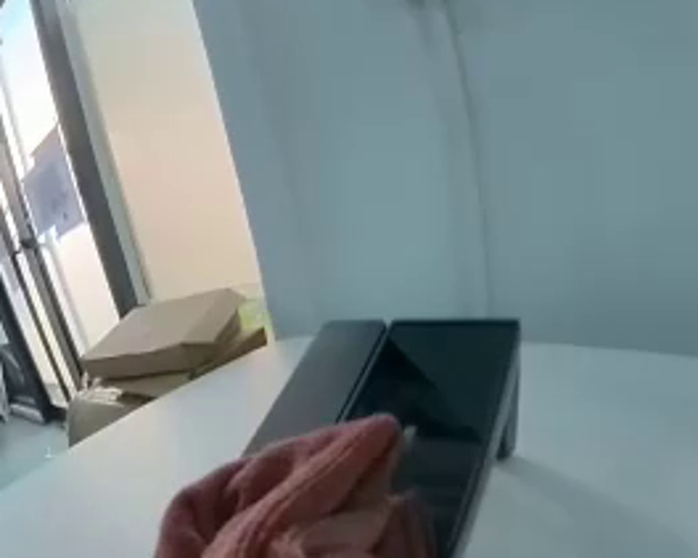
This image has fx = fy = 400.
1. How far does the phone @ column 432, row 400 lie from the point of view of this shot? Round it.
about 18 centimetres
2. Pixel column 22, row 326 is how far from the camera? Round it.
about 197 centimetres
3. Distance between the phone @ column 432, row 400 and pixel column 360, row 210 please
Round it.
about 46 centimetres
